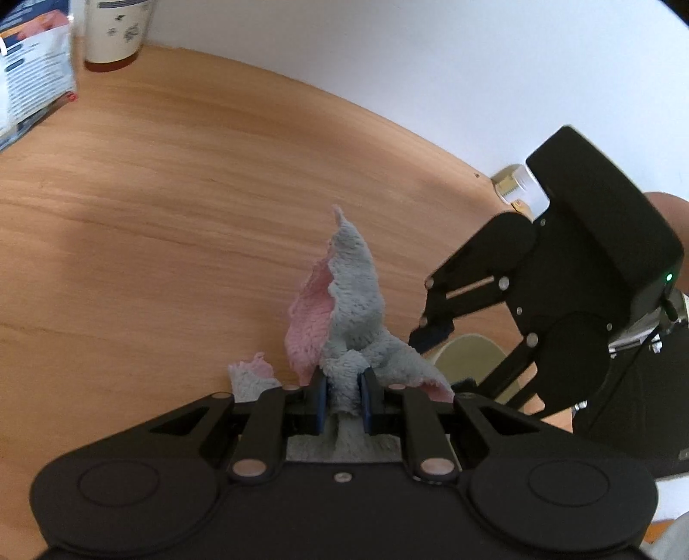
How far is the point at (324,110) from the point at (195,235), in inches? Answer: 8.4 inches
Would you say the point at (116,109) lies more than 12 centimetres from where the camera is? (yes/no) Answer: Yes
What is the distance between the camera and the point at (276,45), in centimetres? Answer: I'd say 26.8 centimetres.
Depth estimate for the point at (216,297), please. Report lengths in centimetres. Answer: About 19.9 centimetres from the camera.
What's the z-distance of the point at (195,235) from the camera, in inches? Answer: Roughly 8.0 inches from the viewpoint.
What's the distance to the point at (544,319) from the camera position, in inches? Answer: 5.8 inches from the camera.
